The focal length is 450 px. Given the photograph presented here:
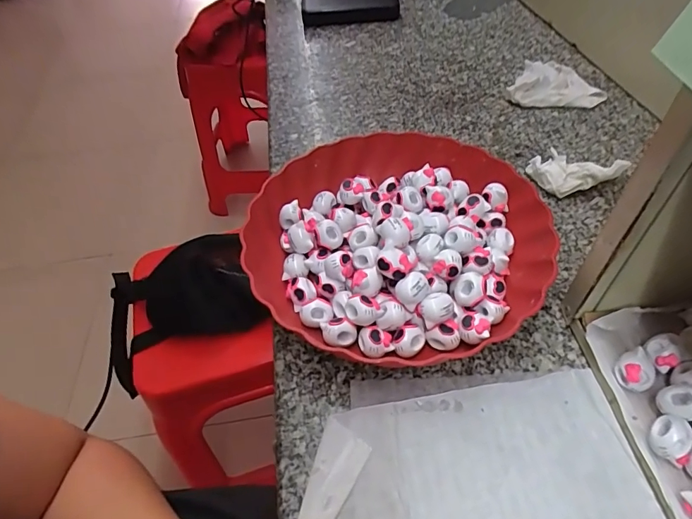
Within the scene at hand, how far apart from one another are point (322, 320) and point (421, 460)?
122mm

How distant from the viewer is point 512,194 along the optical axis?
0.394 metres

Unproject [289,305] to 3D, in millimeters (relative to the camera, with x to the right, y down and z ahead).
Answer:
(-46, 38, 366)

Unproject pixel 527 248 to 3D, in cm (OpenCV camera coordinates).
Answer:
(15.1, -0.9, 36.9)

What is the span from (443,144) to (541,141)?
6.05 inches

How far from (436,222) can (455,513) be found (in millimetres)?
211

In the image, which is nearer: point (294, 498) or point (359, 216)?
point (294, 498)

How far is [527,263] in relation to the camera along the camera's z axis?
362 millimetres

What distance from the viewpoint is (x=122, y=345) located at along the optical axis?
733 millimetres

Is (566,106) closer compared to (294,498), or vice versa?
(294,498)

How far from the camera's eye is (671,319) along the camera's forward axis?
1.038 ft

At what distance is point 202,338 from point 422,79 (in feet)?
1.617

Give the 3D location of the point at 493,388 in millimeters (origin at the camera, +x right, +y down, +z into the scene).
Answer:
(103, 91, 309)

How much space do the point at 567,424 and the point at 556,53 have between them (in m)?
0.577

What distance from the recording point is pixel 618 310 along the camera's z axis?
0.315m

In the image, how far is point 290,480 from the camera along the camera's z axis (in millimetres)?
284

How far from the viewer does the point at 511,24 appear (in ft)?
2.422

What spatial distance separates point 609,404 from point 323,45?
66.2 centimetres

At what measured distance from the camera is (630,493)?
26.6 cm

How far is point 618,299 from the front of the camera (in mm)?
312

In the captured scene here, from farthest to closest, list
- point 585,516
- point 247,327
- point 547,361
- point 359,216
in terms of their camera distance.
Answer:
1. point 247,327
2. point 359,216
3. point 547,361
4. point 585,516

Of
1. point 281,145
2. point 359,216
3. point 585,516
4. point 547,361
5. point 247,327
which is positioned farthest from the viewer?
point 247,327

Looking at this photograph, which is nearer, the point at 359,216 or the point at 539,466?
the point at 539,466
